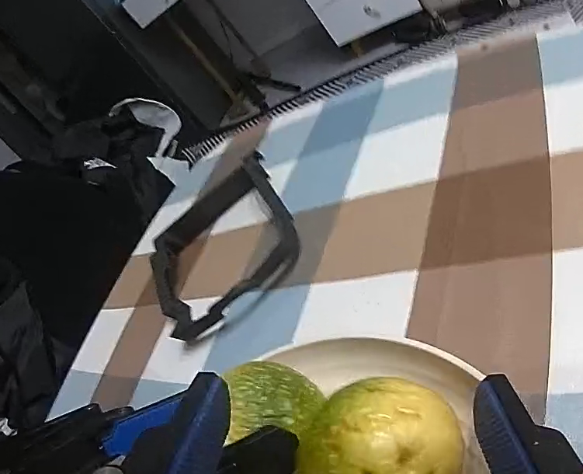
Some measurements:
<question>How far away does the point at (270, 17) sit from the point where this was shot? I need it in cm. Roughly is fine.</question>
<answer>205 cm.</answer>
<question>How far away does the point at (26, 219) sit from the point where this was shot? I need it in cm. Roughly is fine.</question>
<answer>67 cm.</answer>
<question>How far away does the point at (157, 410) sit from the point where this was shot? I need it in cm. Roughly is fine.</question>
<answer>19 cm.</answer>
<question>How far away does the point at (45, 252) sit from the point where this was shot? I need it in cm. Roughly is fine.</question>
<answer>65 cm.</answer>
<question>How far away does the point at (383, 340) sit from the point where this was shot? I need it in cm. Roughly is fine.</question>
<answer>17 cm.</answer>
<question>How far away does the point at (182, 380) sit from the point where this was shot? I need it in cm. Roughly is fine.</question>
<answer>28 cm.</answer>
